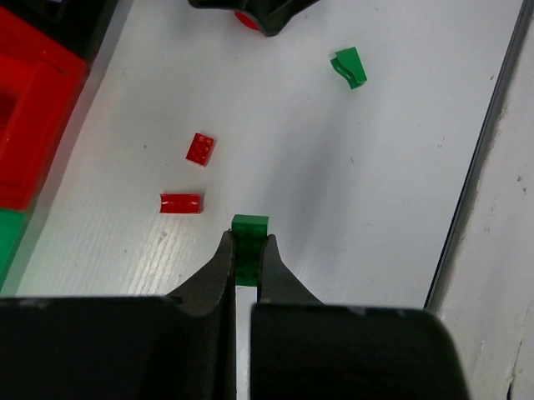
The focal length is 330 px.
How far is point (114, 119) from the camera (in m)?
0.269
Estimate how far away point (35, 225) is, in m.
0.258
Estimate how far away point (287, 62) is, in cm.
28.9
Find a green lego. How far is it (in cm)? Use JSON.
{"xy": [347, 66], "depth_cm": 28.3}
